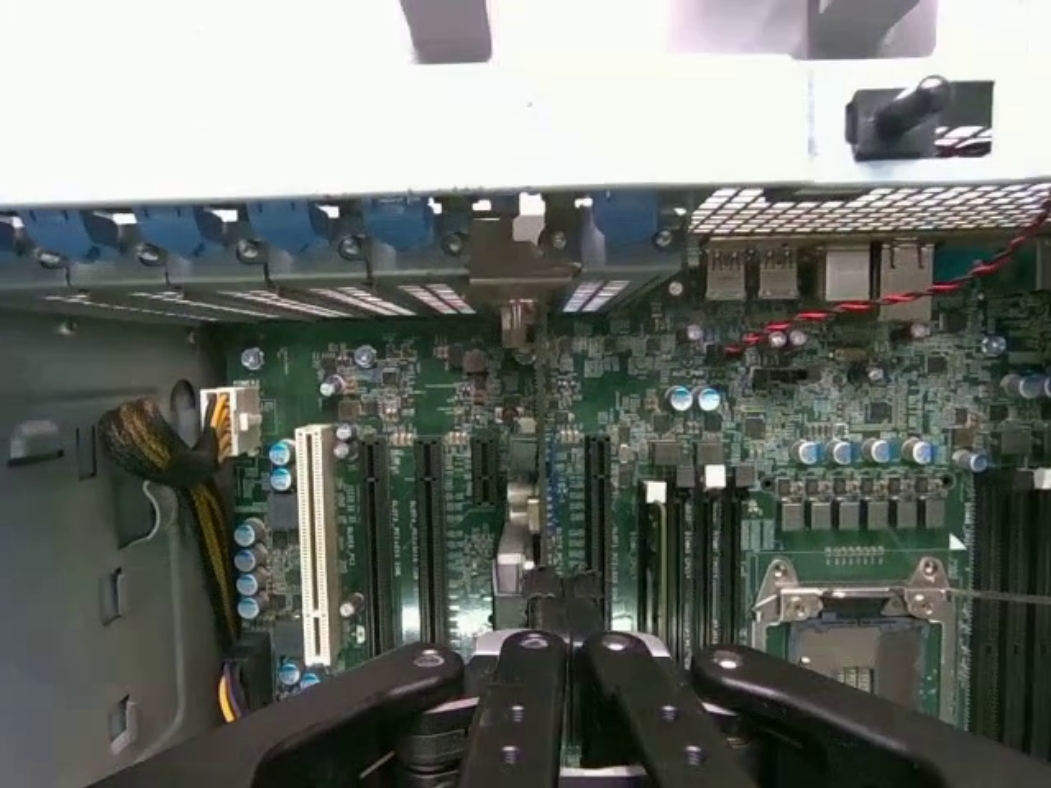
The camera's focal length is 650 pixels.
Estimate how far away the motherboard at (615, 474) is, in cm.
24.1
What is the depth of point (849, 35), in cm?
23.6
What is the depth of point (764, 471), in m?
0.237
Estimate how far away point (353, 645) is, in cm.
24.0
